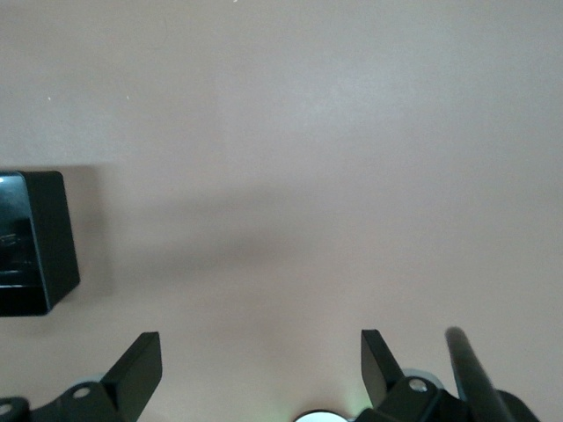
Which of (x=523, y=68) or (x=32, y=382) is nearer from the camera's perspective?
(x=523, y=68)

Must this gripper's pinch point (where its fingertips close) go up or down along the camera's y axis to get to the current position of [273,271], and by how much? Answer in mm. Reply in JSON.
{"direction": "down", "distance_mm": 51}

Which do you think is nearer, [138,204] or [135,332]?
[138,204]

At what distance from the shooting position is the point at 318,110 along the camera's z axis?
1.891 ft

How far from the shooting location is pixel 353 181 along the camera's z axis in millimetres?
600

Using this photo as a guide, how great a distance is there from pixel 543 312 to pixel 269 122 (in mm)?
625

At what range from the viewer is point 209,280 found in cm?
64.7

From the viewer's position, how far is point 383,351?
128 mm

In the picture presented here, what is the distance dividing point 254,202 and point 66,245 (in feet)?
1.126

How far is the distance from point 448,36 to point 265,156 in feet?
1.166

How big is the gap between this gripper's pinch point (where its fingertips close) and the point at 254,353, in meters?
0.563

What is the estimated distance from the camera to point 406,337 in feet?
2.169

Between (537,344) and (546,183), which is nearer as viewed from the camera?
(546,183)

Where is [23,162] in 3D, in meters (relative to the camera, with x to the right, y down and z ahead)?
(-0.471, -0.091, 0.609)

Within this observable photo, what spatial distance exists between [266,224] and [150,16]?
1.302 feet

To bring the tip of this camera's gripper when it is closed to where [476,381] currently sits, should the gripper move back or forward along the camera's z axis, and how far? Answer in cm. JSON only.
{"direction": "back", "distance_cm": 5.8}

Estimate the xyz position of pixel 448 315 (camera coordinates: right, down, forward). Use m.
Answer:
(0.316, 0.198, 0.649)

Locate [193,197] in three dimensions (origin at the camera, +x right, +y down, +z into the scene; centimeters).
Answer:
(-16.2, -2.7, 61.5)

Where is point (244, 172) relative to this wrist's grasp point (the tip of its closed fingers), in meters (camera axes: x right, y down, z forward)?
(-0.058, -0.130, 0.439)

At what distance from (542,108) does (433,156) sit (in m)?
0.192

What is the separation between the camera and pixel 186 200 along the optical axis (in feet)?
2.022

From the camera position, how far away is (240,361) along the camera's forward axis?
2.240 feet

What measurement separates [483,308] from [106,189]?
739 mm

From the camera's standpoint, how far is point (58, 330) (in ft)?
2.225

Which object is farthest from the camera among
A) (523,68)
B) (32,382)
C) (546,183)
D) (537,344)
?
(32,382)

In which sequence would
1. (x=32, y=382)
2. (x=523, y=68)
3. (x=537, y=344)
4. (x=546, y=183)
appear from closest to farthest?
(x=523, y=68), (x=546, y=183), (x=537, y=344), (x=32, y=382)

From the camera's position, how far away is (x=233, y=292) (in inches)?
25.64
